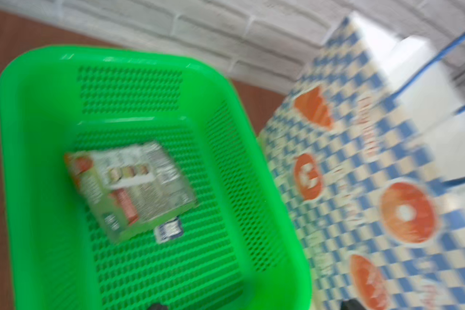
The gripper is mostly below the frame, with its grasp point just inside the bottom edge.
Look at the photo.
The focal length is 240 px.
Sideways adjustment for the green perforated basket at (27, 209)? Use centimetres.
left: 19.6 centimeters
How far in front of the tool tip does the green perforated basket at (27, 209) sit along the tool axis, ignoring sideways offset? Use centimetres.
roughly 10.9 centimeters
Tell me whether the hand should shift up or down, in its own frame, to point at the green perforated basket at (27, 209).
down
